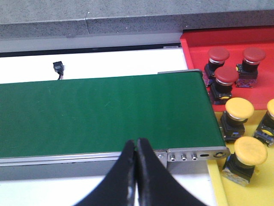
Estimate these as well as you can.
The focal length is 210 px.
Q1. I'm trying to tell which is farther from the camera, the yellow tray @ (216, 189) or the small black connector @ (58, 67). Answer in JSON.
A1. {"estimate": "small black connector"}

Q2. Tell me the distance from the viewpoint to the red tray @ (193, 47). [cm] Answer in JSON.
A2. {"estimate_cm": 53.1}

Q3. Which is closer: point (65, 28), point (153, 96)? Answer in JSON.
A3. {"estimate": "point (153, 96)"}

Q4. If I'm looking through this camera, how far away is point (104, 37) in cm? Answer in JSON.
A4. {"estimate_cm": 52.5}

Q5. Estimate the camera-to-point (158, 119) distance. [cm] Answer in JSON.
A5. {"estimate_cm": 31.1}

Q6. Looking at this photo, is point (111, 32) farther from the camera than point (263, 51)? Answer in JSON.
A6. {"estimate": true}

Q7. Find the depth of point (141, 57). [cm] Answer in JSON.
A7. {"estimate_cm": 52.5}

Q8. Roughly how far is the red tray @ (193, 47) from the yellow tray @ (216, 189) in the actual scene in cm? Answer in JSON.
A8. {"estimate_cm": 35.5}

